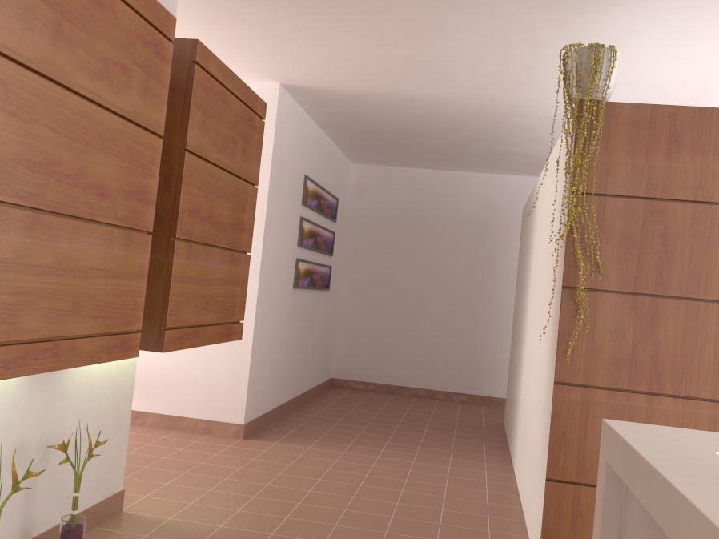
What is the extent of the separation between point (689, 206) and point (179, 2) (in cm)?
267

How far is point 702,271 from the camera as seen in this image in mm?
2879

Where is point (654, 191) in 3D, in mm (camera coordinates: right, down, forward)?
(1227, -326, 2924)

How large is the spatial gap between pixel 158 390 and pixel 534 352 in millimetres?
2645

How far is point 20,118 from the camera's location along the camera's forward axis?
1.74 metres

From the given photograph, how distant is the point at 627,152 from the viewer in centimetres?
295

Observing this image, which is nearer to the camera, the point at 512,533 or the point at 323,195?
the point at 512,533

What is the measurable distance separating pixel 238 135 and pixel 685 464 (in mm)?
2352

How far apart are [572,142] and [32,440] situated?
240cm

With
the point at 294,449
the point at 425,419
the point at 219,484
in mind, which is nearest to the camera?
the point at 219,484

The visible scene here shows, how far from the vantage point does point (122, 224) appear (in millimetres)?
2284

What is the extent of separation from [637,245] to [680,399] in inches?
25.5

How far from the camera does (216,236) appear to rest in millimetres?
3093

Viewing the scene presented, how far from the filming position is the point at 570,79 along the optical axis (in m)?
3.01

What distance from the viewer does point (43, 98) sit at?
1.82 metres

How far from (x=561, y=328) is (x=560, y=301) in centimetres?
12

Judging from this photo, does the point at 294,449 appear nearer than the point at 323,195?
Yes

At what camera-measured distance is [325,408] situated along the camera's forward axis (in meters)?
6.49

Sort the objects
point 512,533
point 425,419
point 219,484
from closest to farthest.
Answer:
point 512,533, point 219,484, point 425,419

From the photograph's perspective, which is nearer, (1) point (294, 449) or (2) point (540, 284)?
(2) point (540, 284)

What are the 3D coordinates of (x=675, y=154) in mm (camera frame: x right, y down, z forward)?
(1311, -478, 2915)

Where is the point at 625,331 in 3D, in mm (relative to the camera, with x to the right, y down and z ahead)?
(1099, 258, 2918)

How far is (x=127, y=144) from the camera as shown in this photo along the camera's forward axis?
2264 mm
